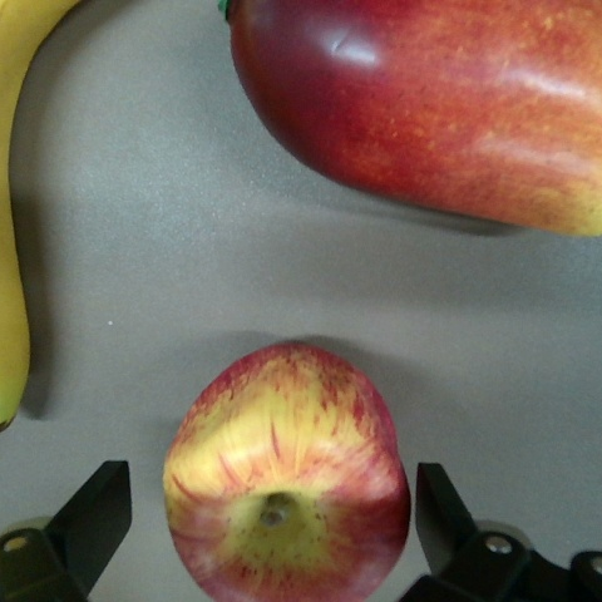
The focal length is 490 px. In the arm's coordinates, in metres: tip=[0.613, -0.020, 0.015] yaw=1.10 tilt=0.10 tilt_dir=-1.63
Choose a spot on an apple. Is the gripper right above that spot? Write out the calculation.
Apple: pixel (284, 474)
Where the gripper would land: (273, 490)
Offset right in the image ≈ 0.010 m
Offset up in the image ≈ 0.027 m
Image right, in the arm's axes = (cos(yaw), sin(yaw)) = (cos(1.10), sin(1.10)) = (0.454, 0.891)
Image up, in the arm's axes = (-sin(yaw), cos(yaw)) = (-0.891, 0.454)
Move = offset right × image right + offset up × image up = 0.010 × (0.454, 0.891) + 0.027 × (-0.891, 0.454) = (-0.020, 0.021) m
Goal = tip + move = (0.613, -0.020) + (-0.020, 0.021) = (0.593, 0.001) m
Length of the move = √((-0.020)² + 0.021²) = 0.029 m
Lined up (within 0.02 m)? 0.029 ≥ 0.02, so no
